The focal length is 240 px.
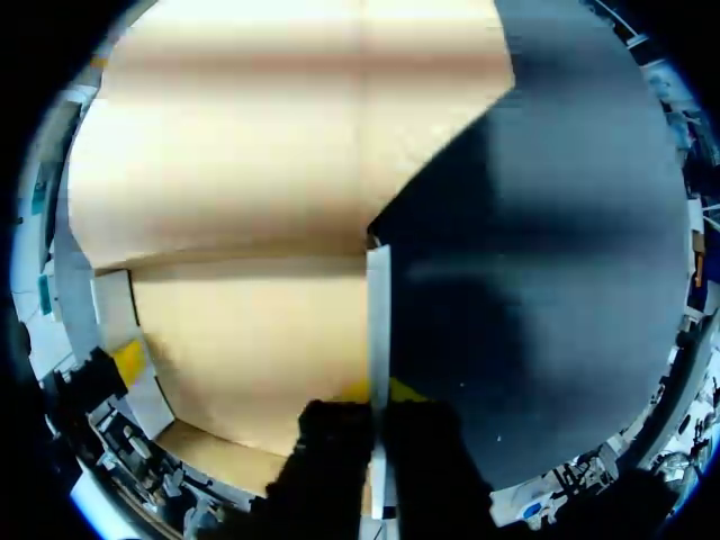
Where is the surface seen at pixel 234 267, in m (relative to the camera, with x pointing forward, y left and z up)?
(0.109, 0.076, 0.012)

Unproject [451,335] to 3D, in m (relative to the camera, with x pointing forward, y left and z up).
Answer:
(0.105, -0.035, -0.022)

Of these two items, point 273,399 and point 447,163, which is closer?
point 447,163

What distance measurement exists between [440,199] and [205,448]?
242 millimetres

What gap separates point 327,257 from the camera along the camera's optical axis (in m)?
0.109

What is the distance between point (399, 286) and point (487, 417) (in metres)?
0.100

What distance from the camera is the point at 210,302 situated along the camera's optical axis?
0.112 meters

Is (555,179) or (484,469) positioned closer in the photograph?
(555,179)

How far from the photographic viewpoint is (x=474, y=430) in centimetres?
11.9

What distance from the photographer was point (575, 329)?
0.344 feet

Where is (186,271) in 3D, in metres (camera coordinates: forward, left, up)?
(0.110, 0.117, 0.011)

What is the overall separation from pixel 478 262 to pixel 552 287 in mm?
50

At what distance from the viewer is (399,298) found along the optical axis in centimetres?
10.2

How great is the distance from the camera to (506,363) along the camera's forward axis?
0.356ft

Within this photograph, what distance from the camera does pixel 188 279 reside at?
11.0cm

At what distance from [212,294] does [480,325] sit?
14.5 centimetres

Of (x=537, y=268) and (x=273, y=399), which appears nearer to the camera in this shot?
(x=537, y=268)

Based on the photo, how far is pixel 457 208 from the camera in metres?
0.093

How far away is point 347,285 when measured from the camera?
11.1 cm

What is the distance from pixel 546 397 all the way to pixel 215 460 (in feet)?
0.817

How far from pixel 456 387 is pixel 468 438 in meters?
0.048
